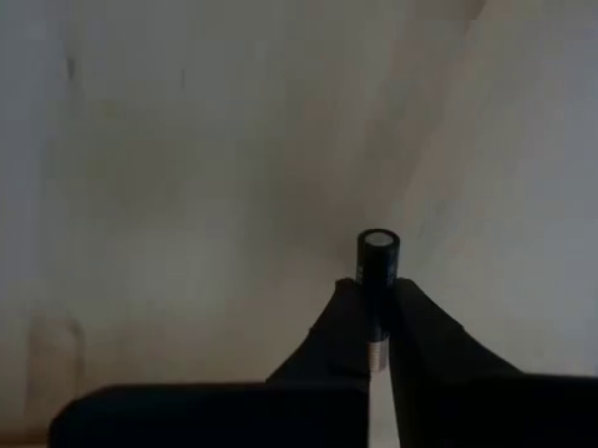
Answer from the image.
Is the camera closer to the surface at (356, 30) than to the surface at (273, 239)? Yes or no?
Yes
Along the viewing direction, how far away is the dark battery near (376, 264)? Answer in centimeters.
9.6 cm
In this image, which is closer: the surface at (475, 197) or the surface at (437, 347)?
The surface at (437, 347)
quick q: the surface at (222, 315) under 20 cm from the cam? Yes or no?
Yes
